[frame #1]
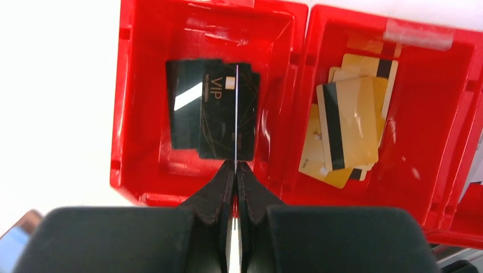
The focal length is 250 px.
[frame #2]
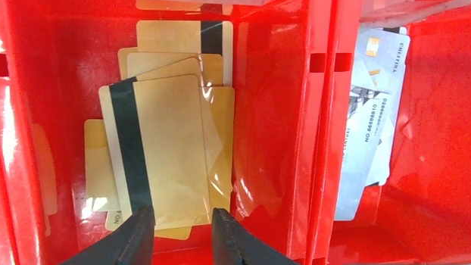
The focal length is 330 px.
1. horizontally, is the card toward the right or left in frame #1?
Right.
